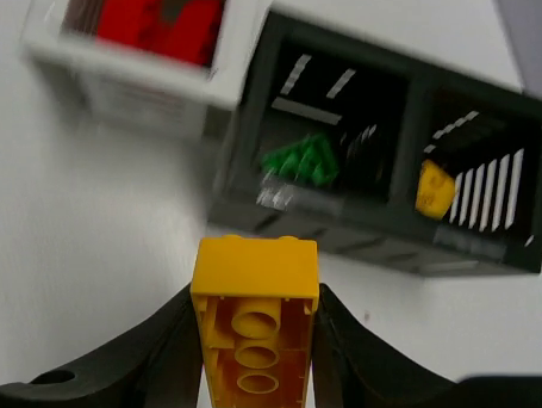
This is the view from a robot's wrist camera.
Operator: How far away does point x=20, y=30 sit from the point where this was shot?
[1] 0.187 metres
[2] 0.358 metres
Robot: [2] 0.358 metres
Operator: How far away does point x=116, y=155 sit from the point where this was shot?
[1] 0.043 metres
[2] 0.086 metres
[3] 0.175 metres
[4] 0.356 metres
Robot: [4] 0.356 metres
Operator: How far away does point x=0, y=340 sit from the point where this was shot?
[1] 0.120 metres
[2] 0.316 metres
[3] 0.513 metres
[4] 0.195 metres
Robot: [2] 0.316 metres
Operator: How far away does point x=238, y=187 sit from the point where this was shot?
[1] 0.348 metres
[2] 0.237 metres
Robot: [2] 0.237 metres
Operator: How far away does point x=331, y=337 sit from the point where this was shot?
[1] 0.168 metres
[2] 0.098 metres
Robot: [2] 0.098 metres
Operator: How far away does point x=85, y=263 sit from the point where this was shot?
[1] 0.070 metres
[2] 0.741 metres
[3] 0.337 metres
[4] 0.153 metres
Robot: [3] 0.337 metres
